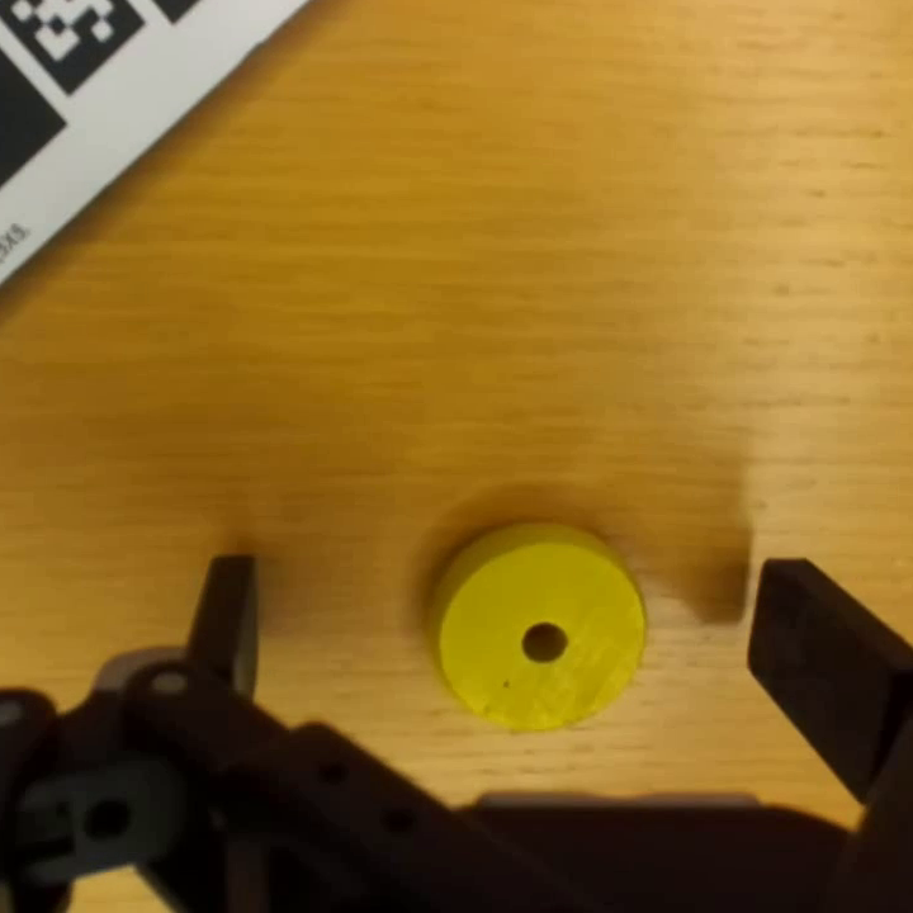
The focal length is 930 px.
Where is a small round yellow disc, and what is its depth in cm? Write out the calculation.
Position in the image: (501, 641)
Edge pixels: (431, 627), (646, 627)
Size in the image = 646 - 431 = 215 px
Physical size: about 3.6 cm
Depth = focal length * physical size / size in the image = 930 * 3.6 / 215 = 15.6 cm
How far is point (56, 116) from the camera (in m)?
0.132
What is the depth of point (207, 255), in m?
0.146
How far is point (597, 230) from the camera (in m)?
0.148
